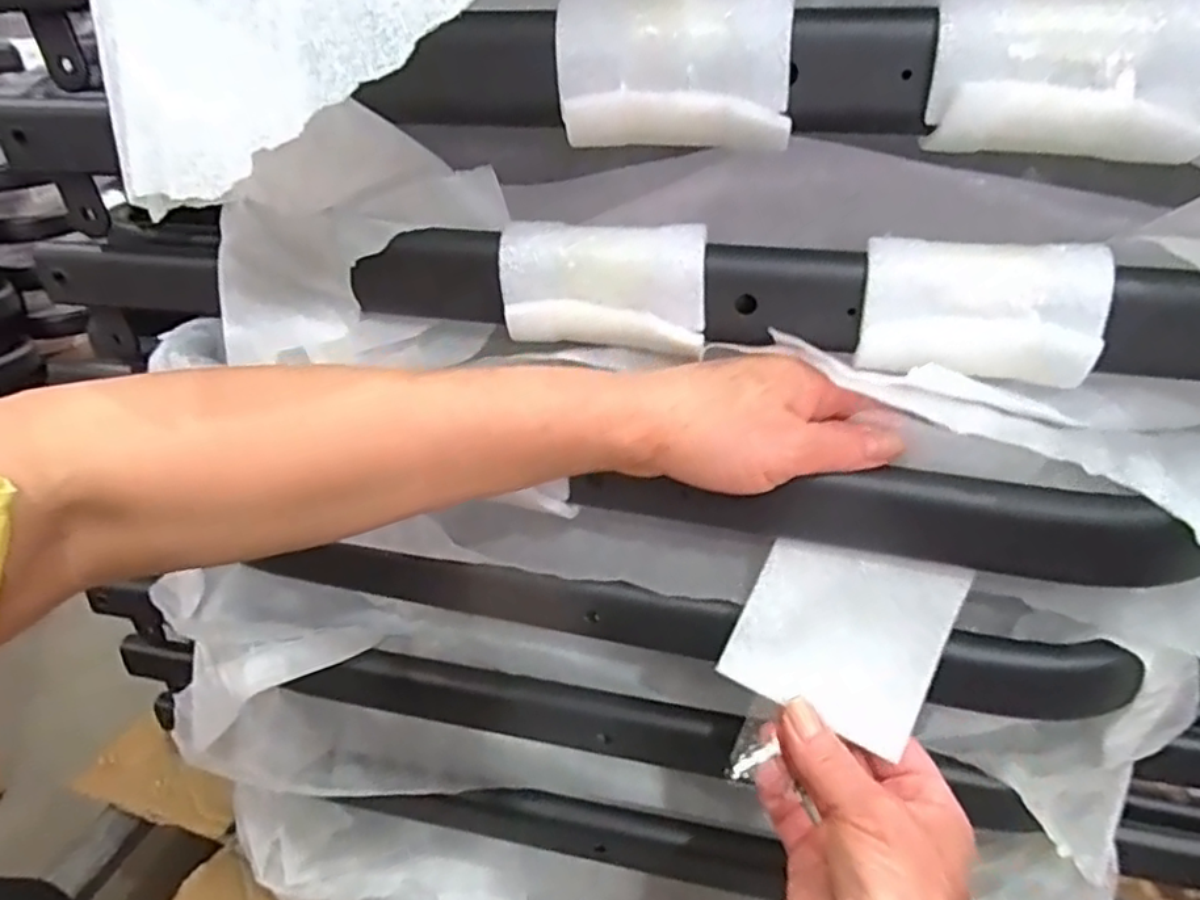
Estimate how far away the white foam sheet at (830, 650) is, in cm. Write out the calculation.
Endpoints: (956, 567), (880, 758)
Actual size ≈ 8.8 cm
Size in the image = √((956 - 880)² + (758 - 567)²) = 206 px
Focal length ≈ 780 px
Distance = focal length · actual size / size in the image = 780 · 8.8 / 206 = 33.3 cm
